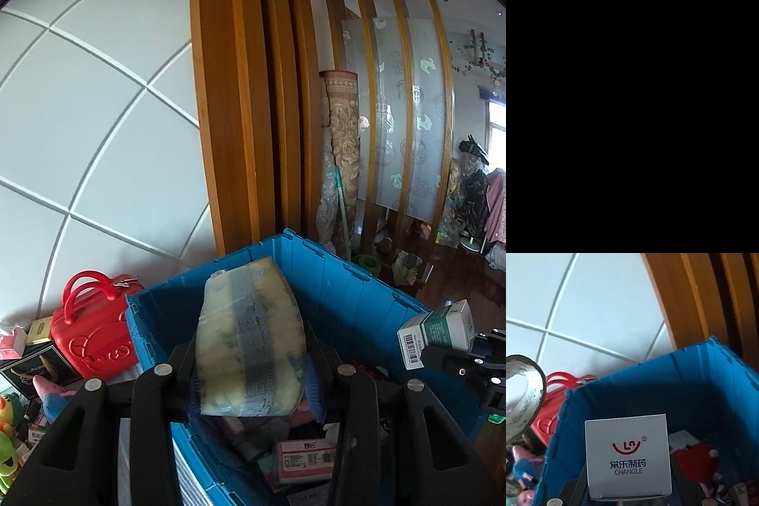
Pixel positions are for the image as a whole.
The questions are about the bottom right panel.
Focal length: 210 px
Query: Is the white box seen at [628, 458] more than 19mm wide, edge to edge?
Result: Yes.
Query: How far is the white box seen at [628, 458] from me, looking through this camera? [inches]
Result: Approximately 3.5in.
